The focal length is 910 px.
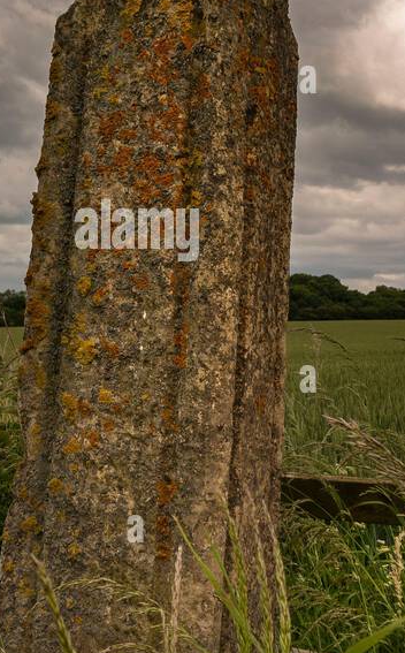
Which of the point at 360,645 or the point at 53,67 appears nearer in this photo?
the point at 360,645

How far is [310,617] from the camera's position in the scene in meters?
3.71

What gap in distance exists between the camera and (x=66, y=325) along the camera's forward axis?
9.62 ft

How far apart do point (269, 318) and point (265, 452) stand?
0.45 metres

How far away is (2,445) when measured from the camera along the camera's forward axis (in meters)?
4.36

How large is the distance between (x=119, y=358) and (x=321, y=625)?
1467 mm

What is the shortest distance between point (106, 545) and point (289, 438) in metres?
3.88

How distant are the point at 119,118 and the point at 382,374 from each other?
30.6 feet

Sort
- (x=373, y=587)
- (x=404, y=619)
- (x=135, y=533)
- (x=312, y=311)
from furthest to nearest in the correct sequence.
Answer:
(x=312, y=311)
(x=373, y=587)
(x=135, y=533)
(x=404, y=619)

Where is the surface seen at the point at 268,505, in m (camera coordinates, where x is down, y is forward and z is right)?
(0.60, 3.15, 0.22)

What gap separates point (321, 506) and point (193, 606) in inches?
43.0

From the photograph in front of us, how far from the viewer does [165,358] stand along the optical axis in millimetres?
2811

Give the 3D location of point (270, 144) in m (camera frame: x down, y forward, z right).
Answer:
(-0.62, 3.11, 0.23)

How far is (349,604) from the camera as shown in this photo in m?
3.84

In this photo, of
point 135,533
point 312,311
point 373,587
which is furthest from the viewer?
point 312,311

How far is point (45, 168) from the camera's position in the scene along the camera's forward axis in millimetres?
3059

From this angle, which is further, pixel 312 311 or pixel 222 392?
pixel 312 311

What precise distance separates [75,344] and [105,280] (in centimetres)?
23

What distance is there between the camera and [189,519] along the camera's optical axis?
2777mm

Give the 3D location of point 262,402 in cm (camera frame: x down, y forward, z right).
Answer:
(25, 305, 20)

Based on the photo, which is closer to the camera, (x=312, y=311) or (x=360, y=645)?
(x=360, y=645)

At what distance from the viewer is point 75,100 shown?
305 cm

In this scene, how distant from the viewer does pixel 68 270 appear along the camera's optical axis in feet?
9.78
